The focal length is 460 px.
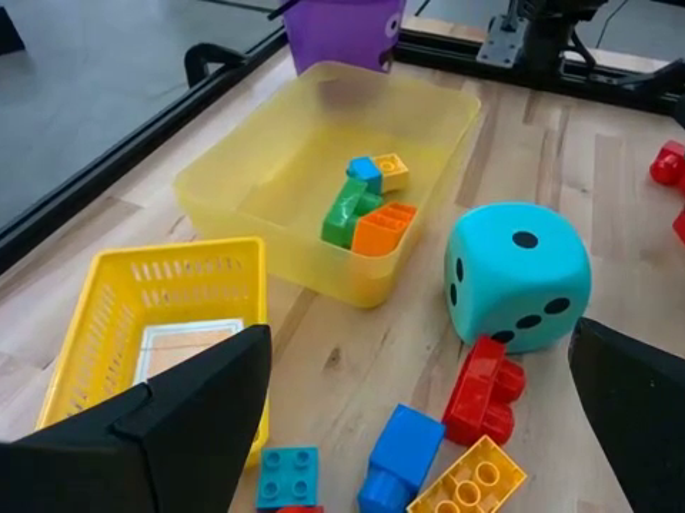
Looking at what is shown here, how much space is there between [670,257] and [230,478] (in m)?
0.439

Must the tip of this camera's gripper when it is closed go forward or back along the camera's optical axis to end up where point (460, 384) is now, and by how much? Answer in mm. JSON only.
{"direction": "forward", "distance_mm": 173}

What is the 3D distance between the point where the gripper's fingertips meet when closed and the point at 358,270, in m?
0.207

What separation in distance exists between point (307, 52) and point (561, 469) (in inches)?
18.49

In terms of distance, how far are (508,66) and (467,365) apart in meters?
0.473

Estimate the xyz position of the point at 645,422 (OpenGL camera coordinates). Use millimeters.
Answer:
(53, -29, -76)

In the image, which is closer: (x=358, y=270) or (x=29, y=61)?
(x=358, y=270)

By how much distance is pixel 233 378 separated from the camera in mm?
86

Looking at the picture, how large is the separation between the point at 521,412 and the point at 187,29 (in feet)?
10.890

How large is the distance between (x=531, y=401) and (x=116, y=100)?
262.0cm

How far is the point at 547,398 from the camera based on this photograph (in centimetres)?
30.1

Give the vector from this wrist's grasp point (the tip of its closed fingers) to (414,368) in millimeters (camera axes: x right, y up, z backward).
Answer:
(32, -59, -213)

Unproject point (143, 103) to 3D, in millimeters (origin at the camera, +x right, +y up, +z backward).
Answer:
(-991, 768, -2399)

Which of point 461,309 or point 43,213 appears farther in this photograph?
point 43,213

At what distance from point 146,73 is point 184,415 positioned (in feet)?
9.670

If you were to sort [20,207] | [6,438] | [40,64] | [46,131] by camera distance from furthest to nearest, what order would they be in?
1. [40,64]
2. [46,131]
3. [20,207]
4. [6,438]

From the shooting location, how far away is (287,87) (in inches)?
18.50

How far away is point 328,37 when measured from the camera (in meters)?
0.493

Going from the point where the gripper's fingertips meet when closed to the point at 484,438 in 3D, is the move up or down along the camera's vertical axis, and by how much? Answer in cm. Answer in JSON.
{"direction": "down", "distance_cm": 8.6}

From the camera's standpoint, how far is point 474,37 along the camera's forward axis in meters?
0.696

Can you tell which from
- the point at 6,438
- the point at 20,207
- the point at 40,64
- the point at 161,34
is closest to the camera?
the point at 6,438

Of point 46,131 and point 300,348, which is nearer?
point 300,348

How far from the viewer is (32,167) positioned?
2.038 m

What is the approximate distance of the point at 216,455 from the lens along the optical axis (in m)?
0.081

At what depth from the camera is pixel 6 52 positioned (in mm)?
2751

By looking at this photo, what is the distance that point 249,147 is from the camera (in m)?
0.446

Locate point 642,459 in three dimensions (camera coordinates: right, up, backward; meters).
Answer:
(0.053, -0.036, -0.077)
